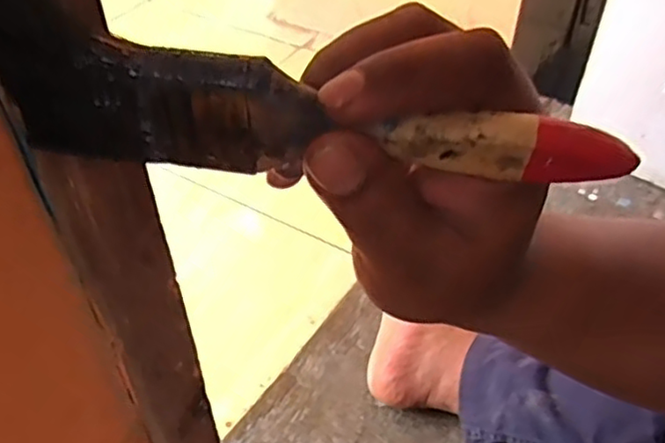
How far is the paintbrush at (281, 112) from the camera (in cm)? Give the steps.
Edges: (25, 92), (639, 159)
Real size across the line of sight ≈ 17.3 cm
Apparent size = √((639 − 25)² + (159 − 92)²) = 618 px
Focal length ≈ 650 px
Distance = focal length × real size / apparent size = 650 × 17.3 / 618 = 18.2 cm
